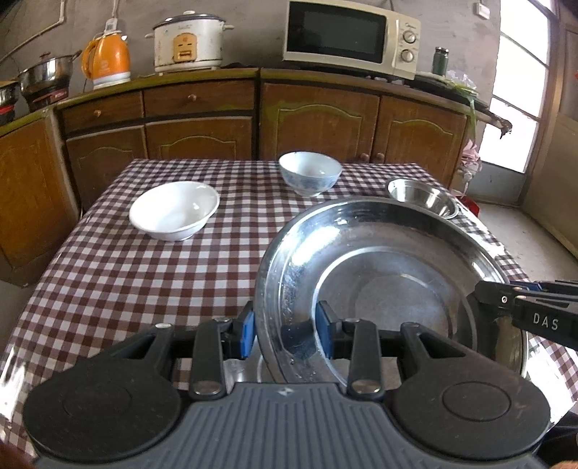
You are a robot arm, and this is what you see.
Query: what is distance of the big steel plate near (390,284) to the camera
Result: About 19.2 centimeters.
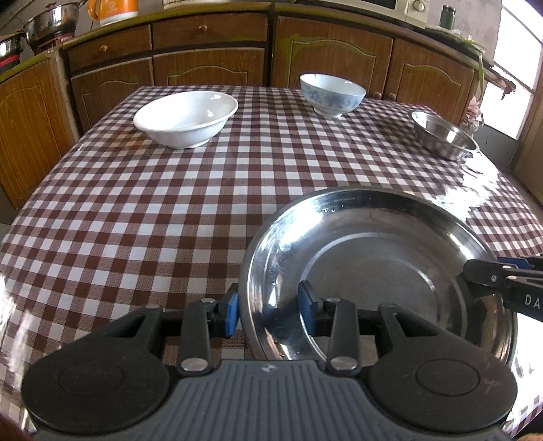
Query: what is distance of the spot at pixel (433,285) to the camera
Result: About 17.5 centimeters.
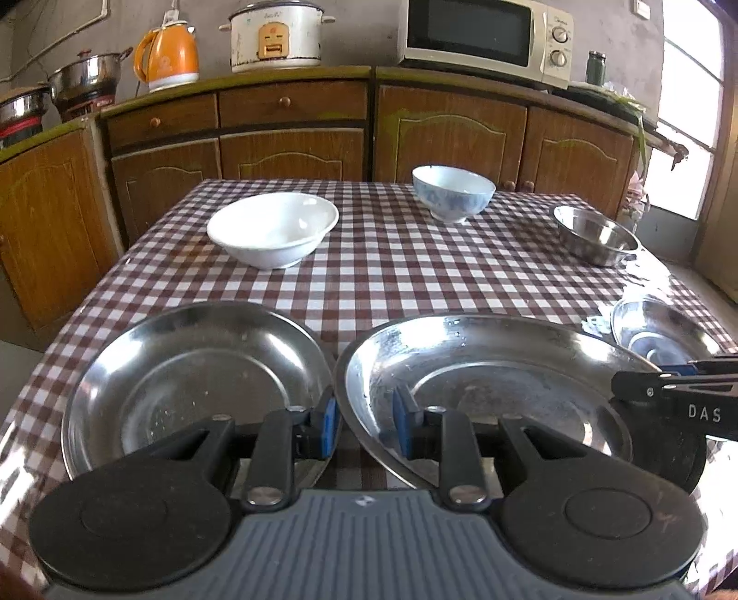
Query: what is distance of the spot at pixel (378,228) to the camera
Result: About 47.1 centimeters.
